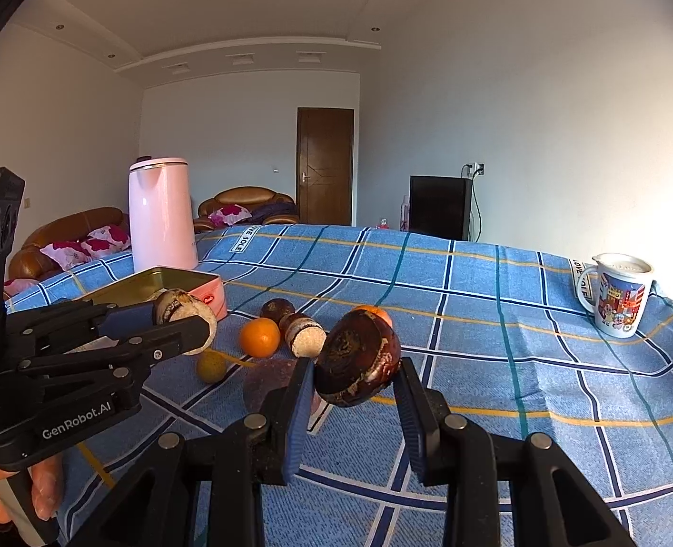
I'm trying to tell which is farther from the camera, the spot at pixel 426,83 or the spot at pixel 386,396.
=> the spot at pixel 426,83
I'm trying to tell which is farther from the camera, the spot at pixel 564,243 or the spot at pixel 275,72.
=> the spot at pixel 275,72
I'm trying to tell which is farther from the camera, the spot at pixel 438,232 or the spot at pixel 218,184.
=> the spot at pixel 218,184
